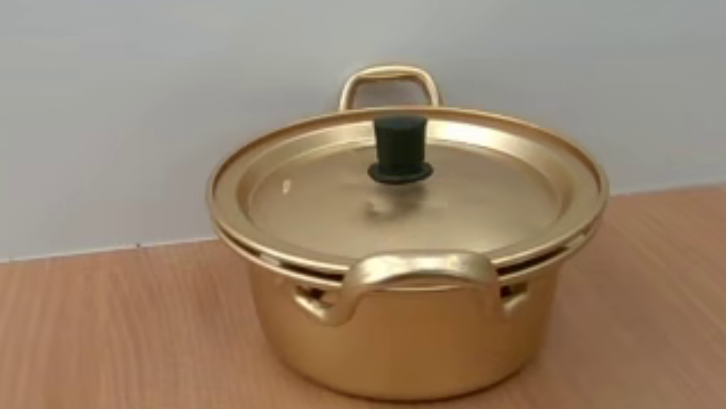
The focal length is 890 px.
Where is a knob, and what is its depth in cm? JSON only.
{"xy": [400, 145], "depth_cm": 37.4}
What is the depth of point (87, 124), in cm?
47.5
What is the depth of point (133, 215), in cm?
50.2
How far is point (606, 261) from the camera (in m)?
0.46
